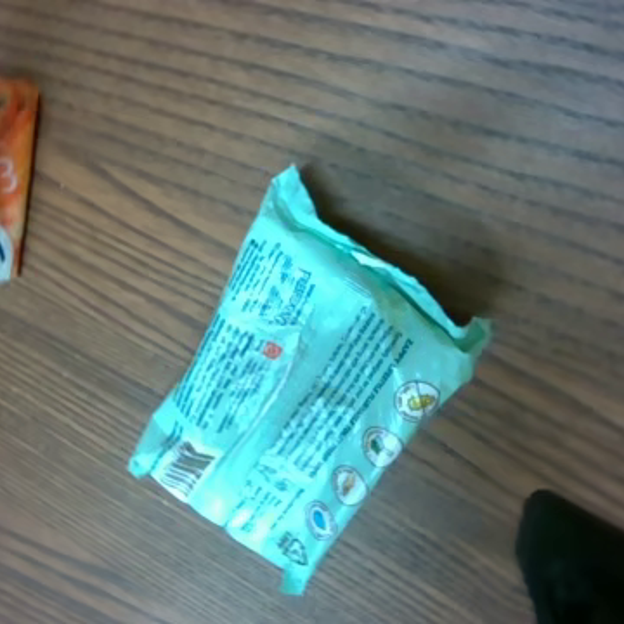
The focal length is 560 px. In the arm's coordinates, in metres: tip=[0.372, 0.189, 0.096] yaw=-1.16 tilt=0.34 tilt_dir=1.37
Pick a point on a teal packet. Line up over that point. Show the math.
Teal packet: at (302, 425)
Going straight down, the gripper lands at: (328, 371)
Error right in the picture ≈ -0.008 m
Error up in the picture ≈ -0.019 m
Picture right, in the arm's axes = (cos(yaw), sin(yaw)) = (cos(-1.16), sin(-1.16)) = (0.399, -0.917)
Picture up, in the arm's axes = (-sin(yaw), cos(yaw)) = (0.917, 0.399)
Move = error right * picture right + error up * picture up = -0.008 * (0.399, -0.917) + (-0.019) * (0.917, 0.399) = (-0.021, 0.000) m
New position = tip + move = (0.372, 0.189) + (-0.021, 0.000) = (0.351, 0.189) m
Length of the move = sqrt((-0.021)^2 + 0.000^2) = 0.021 m
Lined up already (within 0.02 m)? 0.021 >= 0.02, so no
